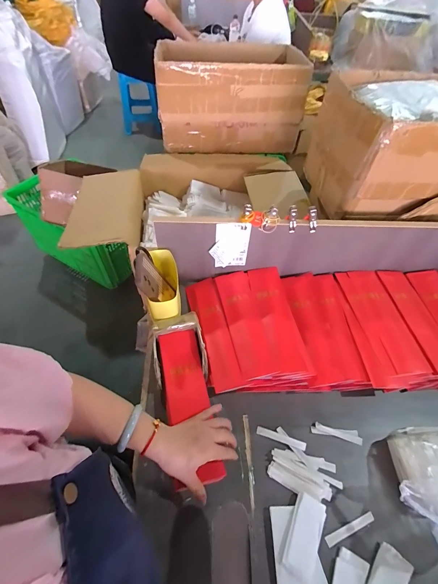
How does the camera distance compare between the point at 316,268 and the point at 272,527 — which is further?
the point at 316,268

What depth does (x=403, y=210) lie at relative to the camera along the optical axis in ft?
2.142

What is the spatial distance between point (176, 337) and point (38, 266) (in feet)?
4.387

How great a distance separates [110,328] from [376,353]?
114.4 centimetres

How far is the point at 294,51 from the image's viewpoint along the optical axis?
1130 mm

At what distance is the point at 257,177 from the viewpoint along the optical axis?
0.950 m

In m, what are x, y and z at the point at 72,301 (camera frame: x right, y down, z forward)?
(-0.731, 0.046, 1.390)

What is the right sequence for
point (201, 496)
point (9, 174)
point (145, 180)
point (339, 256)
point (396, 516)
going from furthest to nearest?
point (9, 174)
point (145, 180)
point (339, 256)
point (396, 516)
point (201, 496)

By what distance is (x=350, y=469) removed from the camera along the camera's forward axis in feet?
1.660

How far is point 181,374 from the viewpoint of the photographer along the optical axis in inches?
22.41

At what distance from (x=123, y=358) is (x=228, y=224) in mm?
950

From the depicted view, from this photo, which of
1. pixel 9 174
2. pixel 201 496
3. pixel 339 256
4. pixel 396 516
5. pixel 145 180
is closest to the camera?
pixel 201 496

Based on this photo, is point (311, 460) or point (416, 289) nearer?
point (311, 460)

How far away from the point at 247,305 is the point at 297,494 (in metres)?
0.361

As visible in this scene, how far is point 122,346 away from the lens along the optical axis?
51.72 inches

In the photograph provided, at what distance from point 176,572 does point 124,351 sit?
1.001m

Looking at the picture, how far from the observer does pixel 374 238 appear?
63.0cm

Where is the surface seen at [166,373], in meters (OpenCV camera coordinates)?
(-0.108, 0.169, 0.574)

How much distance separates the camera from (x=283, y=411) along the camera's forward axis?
1.838ft

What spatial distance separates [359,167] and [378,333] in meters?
0.361

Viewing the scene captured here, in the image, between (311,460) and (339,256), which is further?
(339,256)

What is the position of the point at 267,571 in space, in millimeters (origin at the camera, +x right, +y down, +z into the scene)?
(71, 407, 404)

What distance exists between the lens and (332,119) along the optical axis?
672 millimetres
